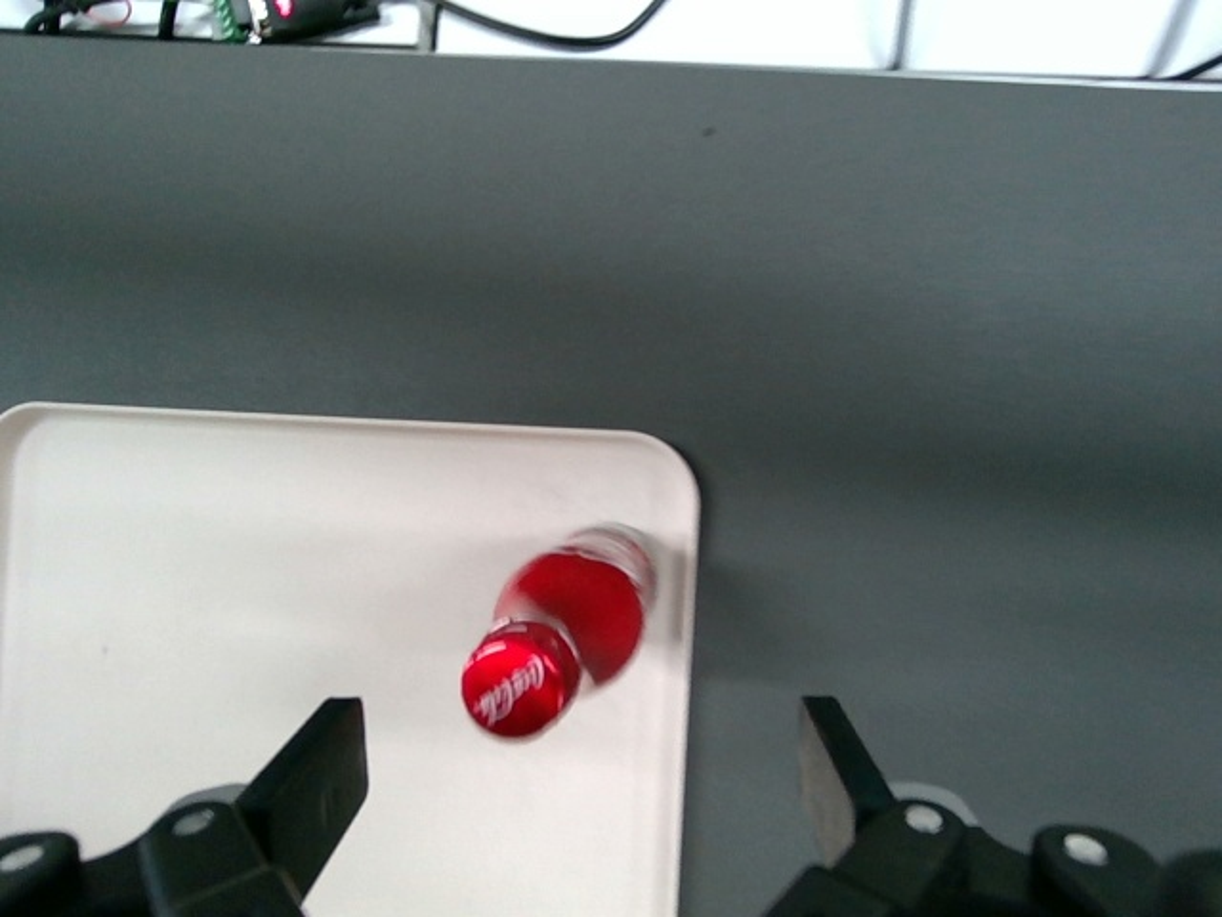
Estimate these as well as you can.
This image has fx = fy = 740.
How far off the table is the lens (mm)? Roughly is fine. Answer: 364 mm
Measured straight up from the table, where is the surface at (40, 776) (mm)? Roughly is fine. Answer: 0 mm
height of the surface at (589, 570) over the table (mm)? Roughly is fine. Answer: 94 mm
